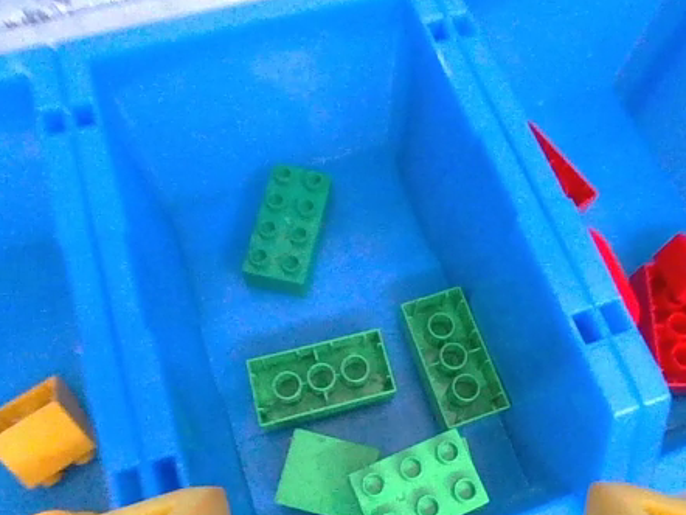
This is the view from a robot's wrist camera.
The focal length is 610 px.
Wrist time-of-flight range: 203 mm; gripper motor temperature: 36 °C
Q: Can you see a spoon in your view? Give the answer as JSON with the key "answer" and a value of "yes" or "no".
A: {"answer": "no"}
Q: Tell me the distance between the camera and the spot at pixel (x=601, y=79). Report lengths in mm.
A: 365
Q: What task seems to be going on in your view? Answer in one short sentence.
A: Toy bricks seem to be being sorted by colour into blue bins.
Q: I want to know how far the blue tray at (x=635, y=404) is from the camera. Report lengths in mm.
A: 188
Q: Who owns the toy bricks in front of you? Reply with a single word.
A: Unknown
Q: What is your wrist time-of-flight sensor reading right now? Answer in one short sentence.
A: My wrist time-of-flight sensor reads 203 mm.
